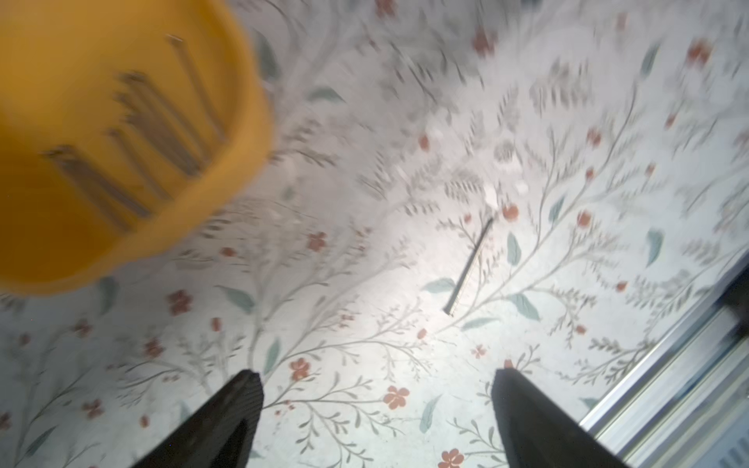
How far is the nail at pixel (469,265) from my fingertips?
A) 0.210 m B) 0.125 m
-> B)
